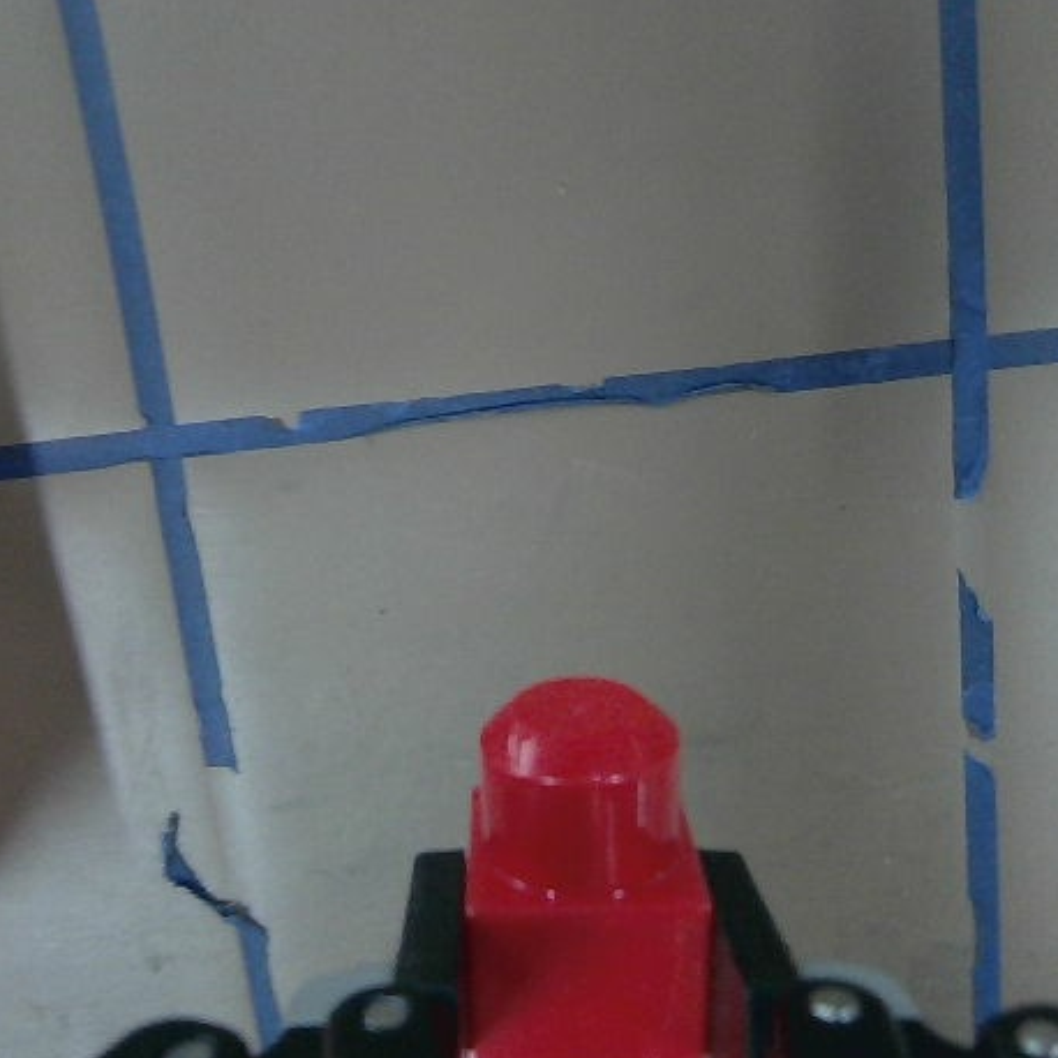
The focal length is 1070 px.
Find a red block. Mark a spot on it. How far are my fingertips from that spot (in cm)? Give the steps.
Where the fingertips would meet: at (578, 918), depth: about 16.0 cm
Red block: at (590, 899), depth: about 14.1 cm
Forward = object depth - fingertip depth = 14.1 - 16.0 = -1.9 cm
Right of the fingertips: about 0.0 cm
Down from the fingertips: about -0.9 cm
Total distance = sqrt(forward^2 + right^2 + down^2) = sqrt((-1.9)^2 + 0.0^2 + (-0.9)^2) = 2.1 cm
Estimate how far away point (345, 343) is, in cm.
31.0
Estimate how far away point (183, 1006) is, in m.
0.359
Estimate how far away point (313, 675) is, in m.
0.333
